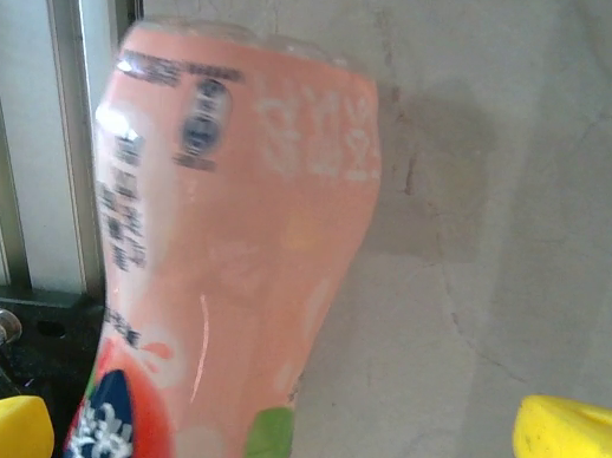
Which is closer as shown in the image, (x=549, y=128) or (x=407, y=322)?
(x=549, y=128)

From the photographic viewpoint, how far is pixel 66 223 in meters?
0.152

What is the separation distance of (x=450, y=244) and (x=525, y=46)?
0.057 meters

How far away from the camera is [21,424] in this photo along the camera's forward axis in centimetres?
7.9

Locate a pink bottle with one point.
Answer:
(226,267)

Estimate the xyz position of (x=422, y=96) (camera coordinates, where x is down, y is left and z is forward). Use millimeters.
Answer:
(-36, -32, 131)

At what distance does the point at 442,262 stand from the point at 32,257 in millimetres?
139

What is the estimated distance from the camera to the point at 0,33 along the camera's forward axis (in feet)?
0.433

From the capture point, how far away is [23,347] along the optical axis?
0.163 metres

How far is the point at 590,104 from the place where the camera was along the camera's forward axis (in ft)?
0.421

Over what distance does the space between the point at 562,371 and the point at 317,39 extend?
13.0 cm

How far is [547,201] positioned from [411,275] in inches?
1.73

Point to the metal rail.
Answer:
[25, 139]

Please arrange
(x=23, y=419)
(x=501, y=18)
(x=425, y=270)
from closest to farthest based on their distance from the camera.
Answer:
(x=23, y=419) < (x=501, y=18) < (x=425, y=270)

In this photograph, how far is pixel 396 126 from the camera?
134 millimetres

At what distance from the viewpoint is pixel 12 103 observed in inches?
5.45

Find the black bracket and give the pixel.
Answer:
(46,362)

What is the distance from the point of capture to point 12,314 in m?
0.159

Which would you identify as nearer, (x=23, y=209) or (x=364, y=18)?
(x=364, y=18)

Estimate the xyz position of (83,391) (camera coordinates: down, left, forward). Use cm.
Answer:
(6.1, 8.4, 16.7)
